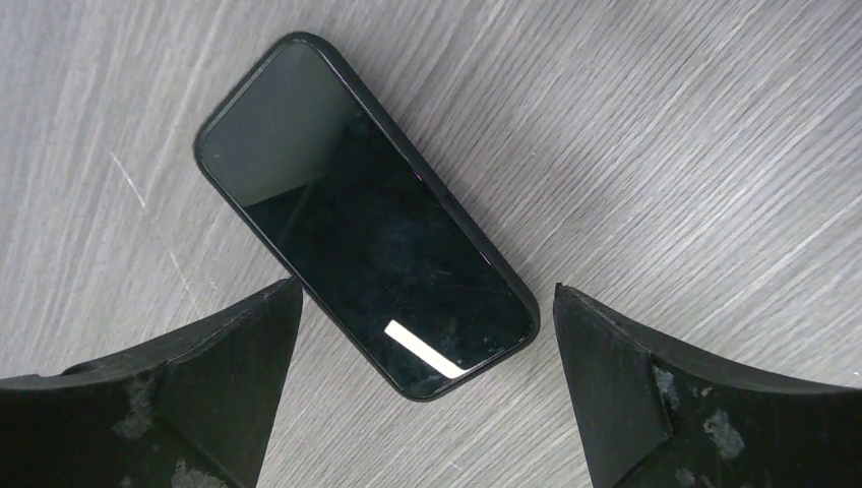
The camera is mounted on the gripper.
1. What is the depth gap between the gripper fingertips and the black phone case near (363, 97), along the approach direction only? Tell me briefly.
I'd say 61 mm.
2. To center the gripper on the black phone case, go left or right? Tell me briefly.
I'm going with left.
